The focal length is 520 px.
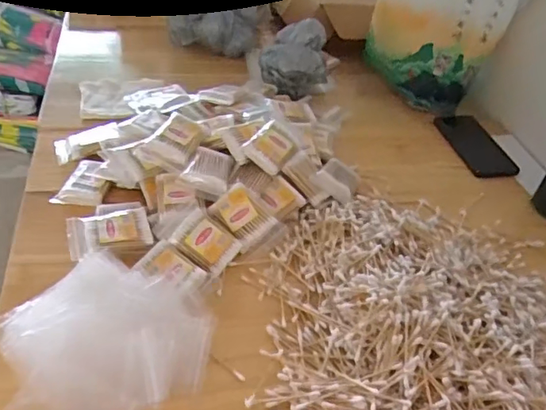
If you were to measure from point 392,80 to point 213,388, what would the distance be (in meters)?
0.63

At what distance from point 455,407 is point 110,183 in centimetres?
47.9

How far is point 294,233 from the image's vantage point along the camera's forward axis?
637mm

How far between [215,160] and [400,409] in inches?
14.10

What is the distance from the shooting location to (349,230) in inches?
24.89

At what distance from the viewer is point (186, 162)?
64.5 centimetres

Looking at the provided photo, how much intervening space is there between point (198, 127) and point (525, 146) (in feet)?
1.68

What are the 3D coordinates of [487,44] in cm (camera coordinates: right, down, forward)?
(34.0, -25.3, 82.6)

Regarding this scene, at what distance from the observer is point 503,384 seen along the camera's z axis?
470mm

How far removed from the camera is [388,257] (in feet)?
1.94

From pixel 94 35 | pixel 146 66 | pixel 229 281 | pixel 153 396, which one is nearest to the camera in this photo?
pixel 153 396

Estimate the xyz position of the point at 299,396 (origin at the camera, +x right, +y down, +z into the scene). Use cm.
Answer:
(2.5, 17.6, 48.2)

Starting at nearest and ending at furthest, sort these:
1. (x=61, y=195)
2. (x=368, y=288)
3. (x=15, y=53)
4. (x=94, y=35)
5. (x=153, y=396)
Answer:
(x=153, y=396) → (x=368, y=288) → (x=61, y=195) → (x=94, y=35) → (x=15, y=53)

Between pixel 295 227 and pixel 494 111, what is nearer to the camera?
pixel 295 227

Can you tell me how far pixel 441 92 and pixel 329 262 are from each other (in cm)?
42.9

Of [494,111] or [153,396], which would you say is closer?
[153,396]

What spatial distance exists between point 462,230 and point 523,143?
0.835ft

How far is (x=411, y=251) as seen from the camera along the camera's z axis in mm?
597

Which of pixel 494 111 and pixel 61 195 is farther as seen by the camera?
pixel 494 111

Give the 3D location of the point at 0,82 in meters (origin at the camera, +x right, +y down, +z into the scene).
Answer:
(-0.784, -0.353, 1.501)

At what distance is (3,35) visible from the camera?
1.53 meters

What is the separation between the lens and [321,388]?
0.48 meters

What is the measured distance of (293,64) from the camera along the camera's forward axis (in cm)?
84.7
